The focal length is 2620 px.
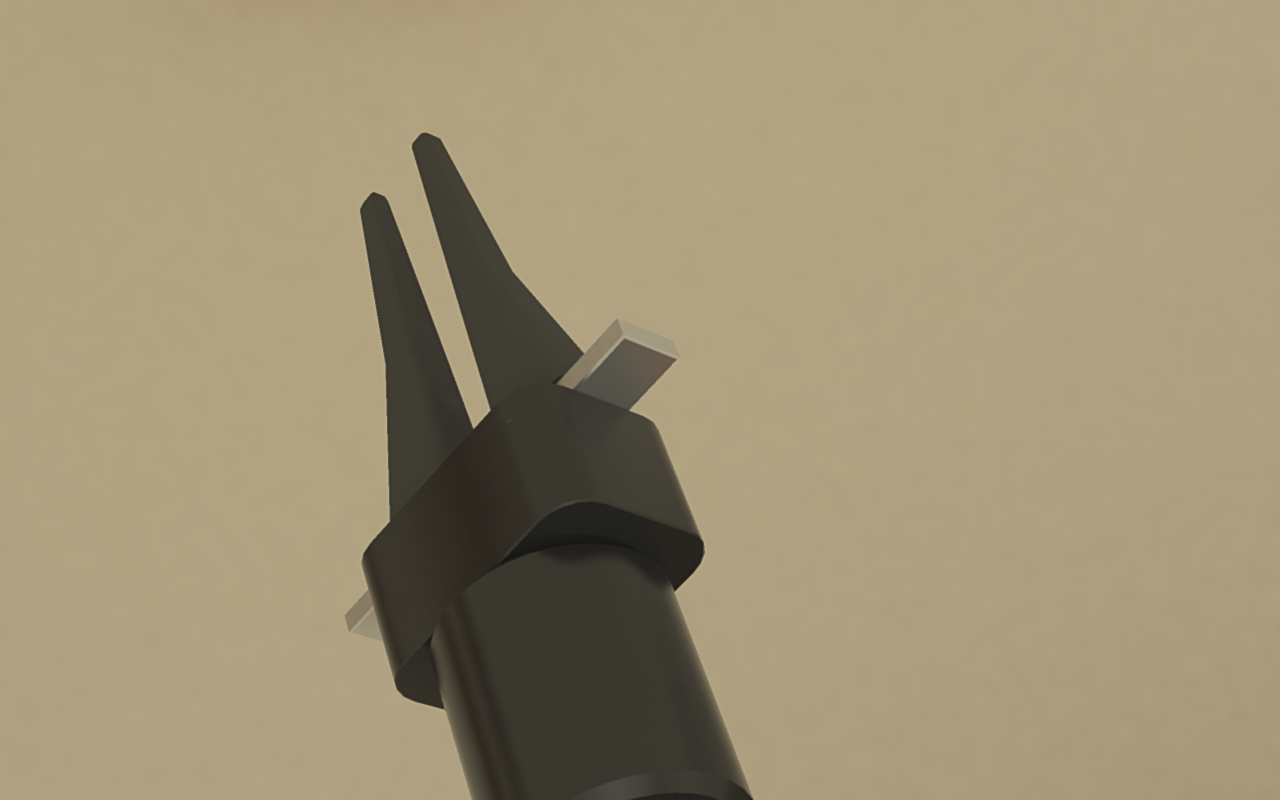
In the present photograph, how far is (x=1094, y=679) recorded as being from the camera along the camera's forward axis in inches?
65.30

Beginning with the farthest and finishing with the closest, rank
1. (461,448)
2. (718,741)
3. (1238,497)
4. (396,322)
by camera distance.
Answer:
(1238,497)
(396,322)
(461,448)
(718,741)

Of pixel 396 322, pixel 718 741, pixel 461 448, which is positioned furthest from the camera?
pixel 396 322

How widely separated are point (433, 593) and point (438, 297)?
1.204m

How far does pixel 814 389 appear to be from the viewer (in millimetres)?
1755

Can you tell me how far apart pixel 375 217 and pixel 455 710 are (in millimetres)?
162

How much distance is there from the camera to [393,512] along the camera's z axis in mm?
597

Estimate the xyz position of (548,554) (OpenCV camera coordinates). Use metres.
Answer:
(-0.019, 0.031, 0.534)

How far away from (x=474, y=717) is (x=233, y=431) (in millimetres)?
1161

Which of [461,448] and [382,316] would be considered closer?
[461,448]

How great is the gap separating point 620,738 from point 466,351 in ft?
4.043

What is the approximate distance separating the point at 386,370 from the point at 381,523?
3.372 feet

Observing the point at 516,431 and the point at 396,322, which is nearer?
the point at 516,431

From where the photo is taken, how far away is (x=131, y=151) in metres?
1.777

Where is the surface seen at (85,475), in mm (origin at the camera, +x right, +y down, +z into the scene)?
(-343, 47, 1625)

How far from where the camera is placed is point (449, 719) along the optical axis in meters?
0.537

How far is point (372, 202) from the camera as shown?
2.140 feet

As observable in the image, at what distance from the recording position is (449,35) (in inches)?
74.20

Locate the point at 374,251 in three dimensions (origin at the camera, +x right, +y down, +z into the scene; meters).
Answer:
(-0.065, -0.036, 0.643)

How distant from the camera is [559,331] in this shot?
588mm

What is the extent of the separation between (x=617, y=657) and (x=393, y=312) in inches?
5.58

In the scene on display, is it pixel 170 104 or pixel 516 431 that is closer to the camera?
pixel 516 431

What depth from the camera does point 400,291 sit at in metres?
0.629
